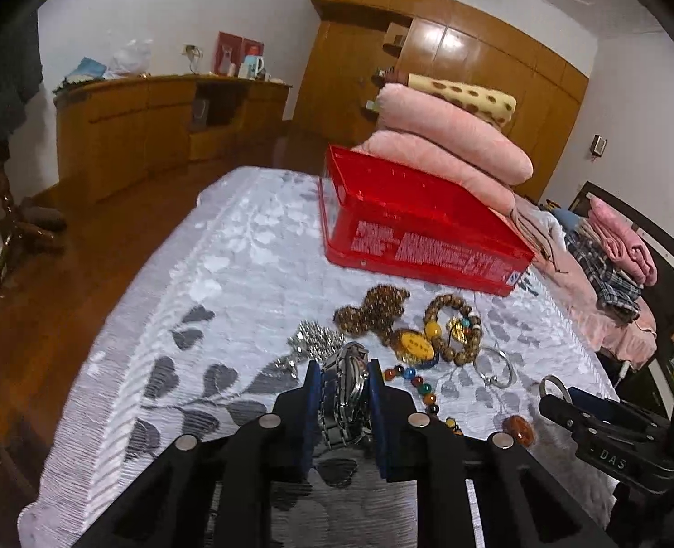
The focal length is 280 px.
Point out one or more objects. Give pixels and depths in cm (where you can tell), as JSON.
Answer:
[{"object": "wooden sideboard", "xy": [153, 123], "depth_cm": 109.5}, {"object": "wooden floor", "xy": [49, 282]}, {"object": "silver metal watch", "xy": [345, 391], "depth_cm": 11.0}, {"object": "white leaf-patterned cloth", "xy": [234, 269], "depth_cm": 21.3}]

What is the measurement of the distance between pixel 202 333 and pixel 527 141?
12.266ft

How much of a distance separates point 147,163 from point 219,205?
1.408 metres

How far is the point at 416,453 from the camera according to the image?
2.38 inches

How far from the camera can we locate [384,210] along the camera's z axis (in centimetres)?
22.4

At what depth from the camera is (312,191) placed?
38.9 centimetres

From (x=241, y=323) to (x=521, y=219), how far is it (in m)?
1.093

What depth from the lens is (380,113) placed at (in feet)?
3.018

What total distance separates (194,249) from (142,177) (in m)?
1.483

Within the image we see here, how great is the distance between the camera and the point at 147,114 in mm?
1024

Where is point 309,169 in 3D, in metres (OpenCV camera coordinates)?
(-0.220, -0.824, 2.078)

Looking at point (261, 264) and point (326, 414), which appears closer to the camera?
point (326, 414)

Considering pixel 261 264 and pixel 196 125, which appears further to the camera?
pixel 196 125

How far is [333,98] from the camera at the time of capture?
326.7 cm

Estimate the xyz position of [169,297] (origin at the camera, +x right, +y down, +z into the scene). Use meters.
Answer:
(-0.117, 0.014, 0.169)

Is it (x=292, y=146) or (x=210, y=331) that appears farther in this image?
(x=292, y=146)

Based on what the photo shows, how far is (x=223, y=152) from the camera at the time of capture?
1.828 meters

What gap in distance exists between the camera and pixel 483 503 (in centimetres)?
4.5
